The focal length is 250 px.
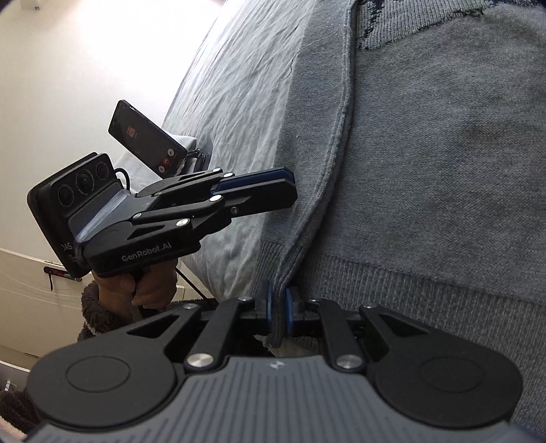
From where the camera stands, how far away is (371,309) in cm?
8.6

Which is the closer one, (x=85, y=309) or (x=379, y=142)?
(x=379, y=142)

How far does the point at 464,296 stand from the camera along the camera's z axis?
82mm

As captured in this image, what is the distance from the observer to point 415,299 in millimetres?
101

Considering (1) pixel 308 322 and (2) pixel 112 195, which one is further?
(2) pixel 112 195

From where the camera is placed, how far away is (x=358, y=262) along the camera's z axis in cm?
13.2

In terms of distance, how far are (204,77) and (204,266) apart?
600 millimetres

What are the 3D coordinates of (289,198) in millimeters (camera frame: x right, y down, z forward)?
(9, -18, 163)

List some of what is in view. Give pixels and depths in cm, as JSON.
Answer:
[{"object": "stand", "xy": [198, 161], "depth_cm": 43.3}]

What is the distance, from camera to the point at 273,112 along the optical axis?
0.251 m

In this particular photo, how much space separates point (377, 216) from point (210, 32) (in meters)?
1.289

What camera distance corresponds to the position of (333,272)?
144 mm

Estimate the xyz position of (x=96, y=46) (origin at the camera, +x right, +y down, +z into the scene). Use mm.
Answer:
(-1313, -1325, 1140)

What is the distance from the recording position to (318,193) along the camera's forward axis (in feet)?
0.511

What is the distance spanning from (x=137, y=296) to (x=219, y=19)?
1.273 m

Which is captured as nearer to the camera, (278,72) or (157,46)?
(278,72)

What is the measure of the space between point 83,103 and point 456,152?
1.953 meters

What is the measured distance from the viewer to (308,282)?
0.156m
